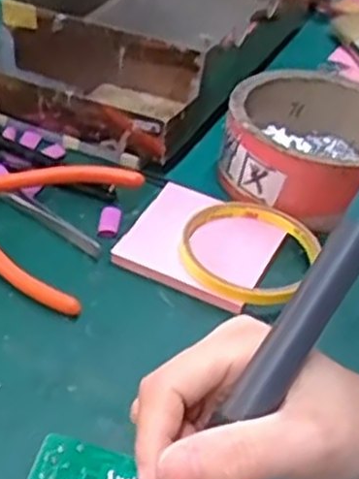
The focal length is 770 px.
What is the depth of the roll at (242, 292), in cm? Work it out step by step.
Opposite edges: (178, 250), (321, 250)
Actual span ≈ 8.8 cm
Apparent span = 321 - 178 = 143 px
Depth = focal length × actual span / apparent span = 770 × 8.8 / 143 = 47.4 cm
